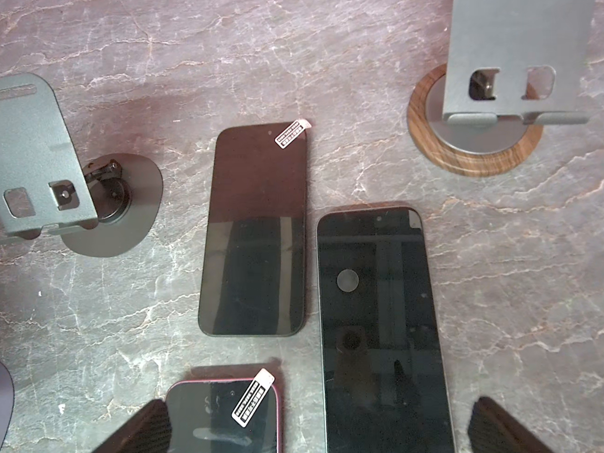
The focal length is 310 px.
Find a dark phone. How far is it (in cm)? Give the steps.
Pixel: (390, 430)
Opposite edges: (323, 347), (438, 340)
Size in the image = sqrt((438 - 323)^2 + (347 - 340)^2) = 115 px
Actual size ≈ 6.8 cm
Depth = focal length * actual size / size in the image = 310 * 6.8 / 115 = 18.3 cm
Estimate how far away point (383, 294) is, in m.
0.195
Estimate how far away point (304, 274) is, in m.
0.206
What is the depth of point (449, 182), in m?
0.222
